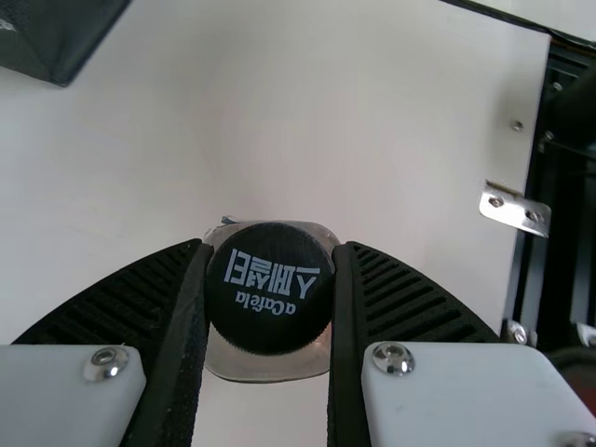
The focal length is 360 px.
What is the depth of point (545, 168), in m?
0.38
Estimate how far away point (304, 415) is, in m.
0.29
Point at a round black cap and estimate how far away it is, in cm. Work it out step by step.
Location: (270, 274)
Edges: (269, 223), (269, 354)
Apparent span = 354 - 223 = 131 px
Actual span: about 3.9 cm
Depth = focal length * actual span / apparent span = 360 * 3.9 / 131 = 10.7 cm
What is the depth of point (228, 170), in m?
0.34
